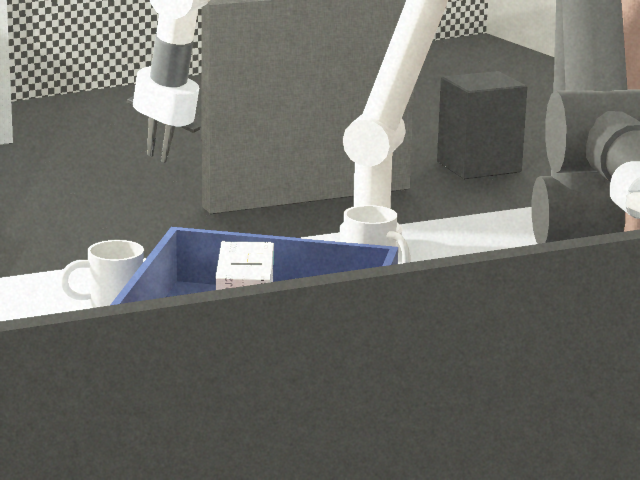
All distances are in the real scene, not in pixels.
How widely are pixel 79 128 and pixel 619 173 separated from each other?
3852 millimetres

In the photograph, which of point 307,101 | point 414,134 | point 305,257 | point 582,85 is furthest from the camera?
point 414,134

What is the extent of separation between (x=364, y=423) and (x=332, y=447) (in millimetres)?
35

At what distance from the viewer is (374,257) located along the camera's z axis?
7.253 feet

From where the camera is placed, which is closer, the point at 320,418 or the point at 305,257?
the point at 320,418

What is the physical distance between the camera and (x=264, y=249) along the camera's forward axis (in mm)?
2181

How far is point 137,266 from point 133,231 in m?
2.380

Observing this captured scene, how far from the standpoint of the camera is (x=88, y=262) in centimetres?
216.4

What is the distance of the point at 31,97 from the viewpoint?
5645 mm

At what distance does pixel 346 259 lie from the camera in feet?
7.280

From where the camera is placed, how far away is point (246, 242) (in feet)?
7.227

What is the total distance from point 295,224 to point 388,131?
2301 millimetres

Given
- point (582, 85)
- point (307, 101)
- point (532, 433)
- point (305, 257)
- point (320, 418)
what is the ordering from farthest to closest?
point (307, 101) > point (305, 257) > point (582, 85) > point (532, 433) > point (320, 418)

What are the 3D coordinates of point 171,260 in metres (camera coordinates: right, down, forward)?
(-0.192, 0.027, 2.238)

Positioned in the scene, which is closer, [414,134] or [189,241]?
[189,241]

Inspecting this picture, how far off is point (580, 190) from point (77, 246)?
2555mm

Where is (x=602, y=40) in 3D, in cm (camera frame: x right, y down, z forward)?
(30.1, -21.3, 184.3)

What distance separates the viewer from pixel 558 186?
6.706 feet

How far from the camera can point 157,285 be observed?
2180mm

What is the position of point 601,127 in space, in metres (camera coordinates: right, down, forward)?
(0.285, -0.114, 1.753)

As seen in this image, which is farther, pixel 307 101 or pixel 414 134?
pixel 414 134

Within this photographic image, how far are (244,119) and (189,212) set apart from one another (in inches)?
11.72

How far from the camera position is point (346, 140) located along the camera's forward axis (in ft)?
7.628
